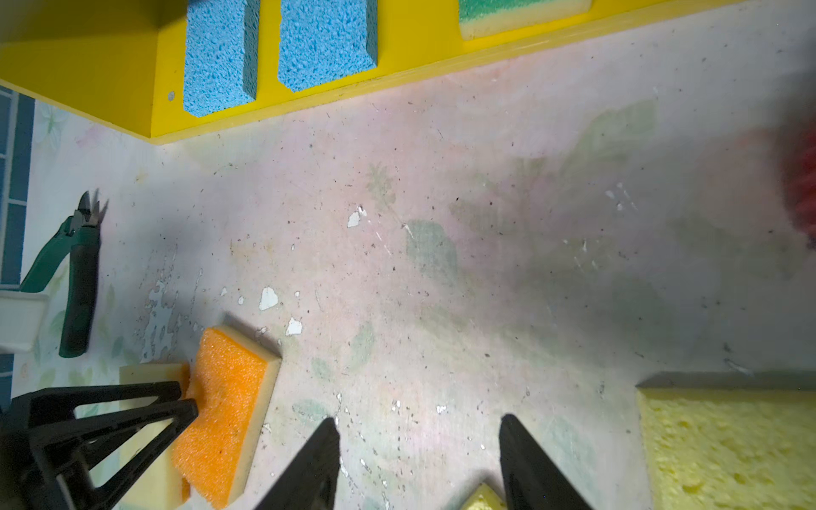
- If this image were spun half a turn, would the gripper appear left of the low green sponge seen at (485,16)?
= no
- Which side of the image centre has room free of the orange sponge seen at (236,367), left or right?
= right
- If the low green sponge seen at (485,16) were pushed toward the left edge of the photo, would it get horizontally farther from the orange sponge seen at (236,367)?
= no
